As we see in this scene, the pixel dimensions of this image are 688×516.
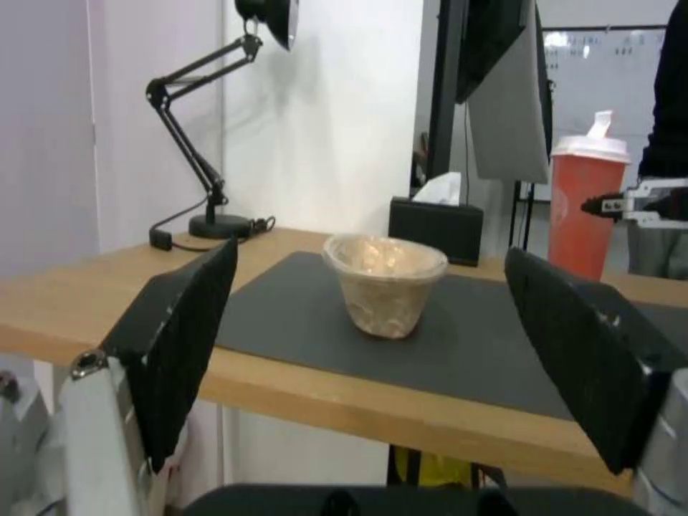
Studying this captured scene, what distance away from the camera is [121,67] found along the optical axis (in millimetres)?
973

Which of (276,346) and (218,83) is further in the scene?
(218,83)

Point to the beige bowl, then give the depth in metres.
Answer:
(385, 292), 0.355 metres

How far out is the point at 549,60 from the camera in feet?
7.622

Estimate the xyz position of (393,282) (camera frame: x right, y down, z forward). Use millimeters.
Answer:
(50, 16, 338)

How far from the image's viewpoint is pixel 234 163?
993mm

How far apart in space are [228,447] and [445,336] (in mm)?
903

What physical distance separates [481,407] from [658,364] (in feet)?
0.816

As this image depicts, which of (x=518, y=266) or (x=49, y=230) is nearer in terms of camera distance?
(x=518, y=266)

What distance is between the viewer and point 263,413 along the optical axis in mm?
321

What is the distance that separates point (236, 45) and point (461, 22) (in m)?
0.598

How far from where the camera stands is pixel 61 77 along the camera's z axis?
0.899 m

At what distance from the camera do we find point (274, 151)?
0.966m

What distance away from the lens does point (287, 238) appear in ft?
2.768

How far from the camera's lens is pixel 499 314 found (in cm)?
49.3

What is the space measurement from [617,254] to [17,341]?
328.1 centimetres

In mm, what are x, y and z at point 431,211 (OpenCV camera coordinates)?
(189, -76, 739)

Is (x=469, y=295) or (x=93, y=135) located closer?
(x=469, y=295)
